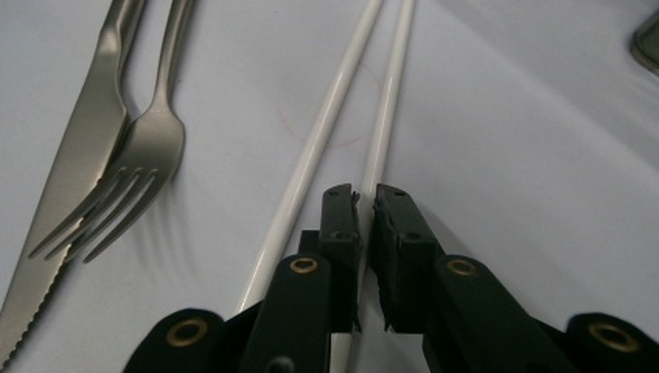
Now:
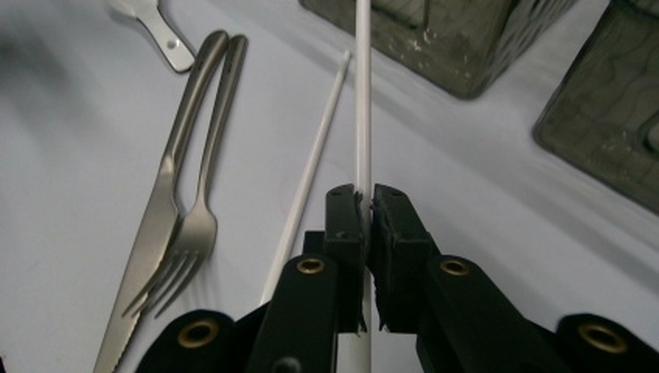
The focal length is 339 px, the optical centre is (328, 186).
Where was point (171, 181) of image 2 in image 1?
[116, 66]
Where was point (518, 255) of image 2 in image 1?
[605, 201]
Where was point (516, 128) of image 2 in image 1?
[607, 34]
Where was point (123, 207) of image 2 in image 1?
[41, 100]
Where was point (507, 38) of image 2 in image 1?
out of view
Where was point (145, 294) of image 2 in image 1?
[75, 222]
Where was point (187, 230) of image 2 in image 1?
[140, 139]
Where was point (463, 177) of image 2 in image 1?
[536, 94]
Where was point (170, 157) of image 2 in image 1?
[113, 32]
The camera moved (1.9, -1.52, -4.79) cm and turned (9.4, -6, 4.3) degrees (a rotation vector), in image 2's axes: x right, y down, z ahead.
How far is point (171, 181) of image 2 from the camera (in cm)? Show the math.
In image 1: (116, 66)
Lens distortion: small
Corrected for the turn = (116, 66) rotated by (-9.4, 6, -4.3) degrees = (164, 144)
Disparity in y = 144 - 181 = -37 px
Pixels from centre = 144 - 186 = -42 px
Depth = (focal length * move down - pixels from centre * move ahead) / disparity = (339 * (-1.52) - (-42) * (-4.79)) / (-37) = (-515.28 - 201.18) / (-37) = -716.46 / (-37) = 19.4 cm
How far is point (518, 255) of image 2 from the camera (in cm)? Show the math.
In image 1: (605, 201)
Lens distortion: small
Corrected for the turn = (605, 201) rotated by (-9.4, 6, -4.3) degrees = (678, 237)
Disparity in x = 678 - 518 = 160 px
Pixels from centre = 678 - 328 = 350 px
Depth = (focal length * move right - pixels from centre * move ahead) / disparity = (339 * 1.9 - 350 * (-4.79)) / 160 = (644.1 - (-1676.5)) / 160 = 2320.6 / 160 = 14.5 cm
